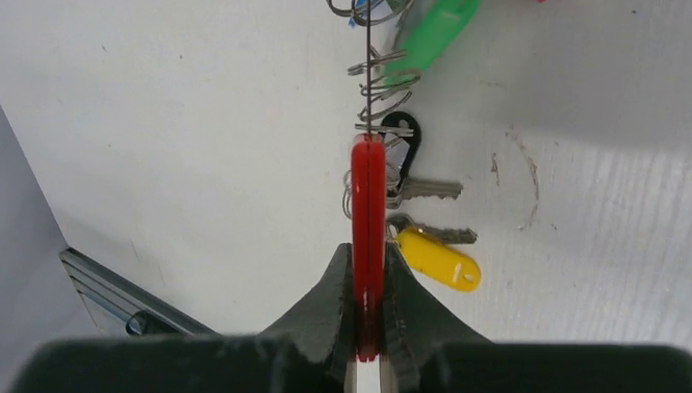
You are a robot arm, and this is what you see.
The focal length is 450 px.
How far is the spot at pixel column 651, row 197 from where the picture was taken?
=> about 15.6 cm
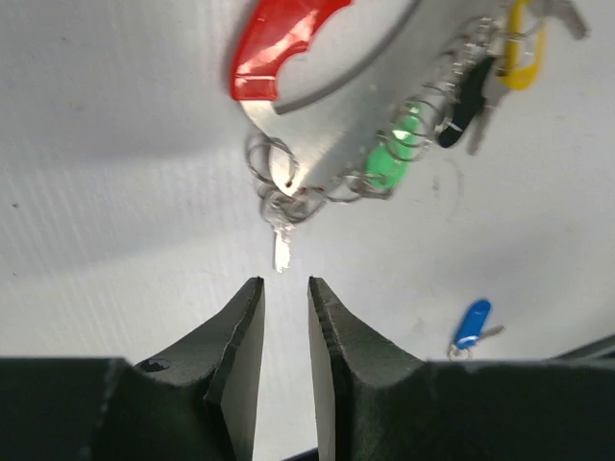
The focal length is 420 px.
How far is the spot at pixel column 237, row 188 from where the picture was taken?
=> about 20.0 cm
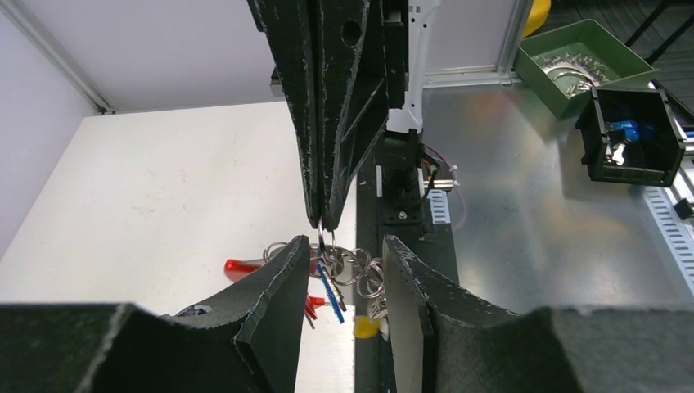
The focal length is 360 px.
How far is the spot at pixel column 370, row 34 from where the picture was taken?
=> about 16.3 cm
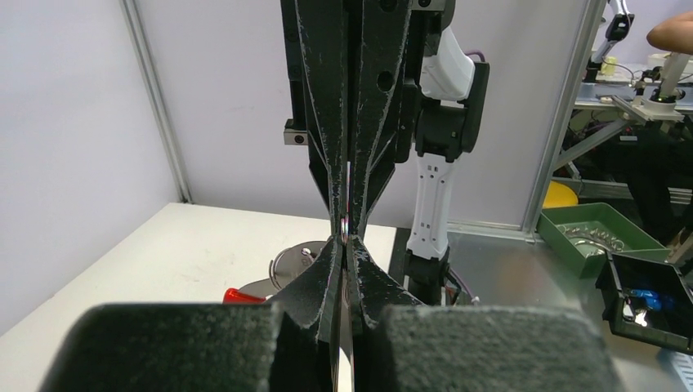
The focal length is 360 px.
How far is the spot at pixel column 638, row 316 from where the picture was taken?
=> about 67.9 cm
